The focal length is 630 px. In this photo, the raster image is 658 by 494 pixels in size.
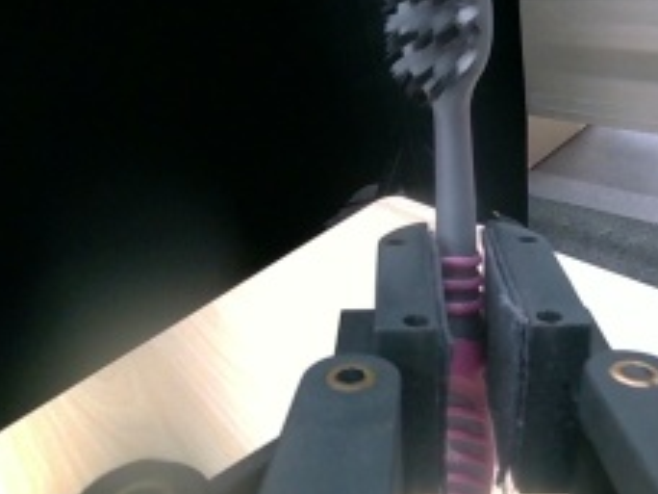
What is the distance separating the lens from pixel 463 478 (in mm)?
92

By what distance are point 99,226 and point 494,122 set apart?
86.4cm

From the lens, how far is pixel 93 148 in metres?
1.247

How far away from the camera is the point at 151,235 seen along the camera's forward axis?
134.7cm

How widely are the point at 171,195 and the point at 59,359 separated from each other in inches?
15.39

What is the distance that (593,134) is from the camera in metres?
2.073

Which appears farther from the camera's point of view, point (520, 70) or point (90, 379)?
point (520, 70)

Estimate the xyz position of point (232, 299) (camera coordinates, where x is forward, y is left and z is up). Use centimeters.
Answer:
(64.0, 9.3, -5.1)

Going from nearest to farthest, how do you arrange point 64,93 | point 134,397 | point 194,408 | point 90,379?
1. point 194,408
2. point 134,397
3. point 90,379
4. point 64,93

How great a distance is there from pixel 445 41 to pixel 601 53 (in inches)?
64.13

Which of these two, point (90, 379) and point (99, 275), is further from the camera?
point (99, 275)

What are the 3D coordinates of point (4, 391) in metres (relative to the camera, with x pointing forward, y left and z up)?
(1.267, 0.609, -0.273)

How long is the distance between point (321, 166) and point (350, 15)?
0.371m

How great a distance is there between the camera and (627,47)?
1.431m

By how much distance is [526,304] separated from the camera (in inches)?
3.03

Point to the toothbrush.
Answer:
[457,327]

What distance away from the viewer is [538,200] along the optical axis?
6.032 feet

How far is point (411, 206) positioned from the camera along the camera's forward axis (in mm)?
692
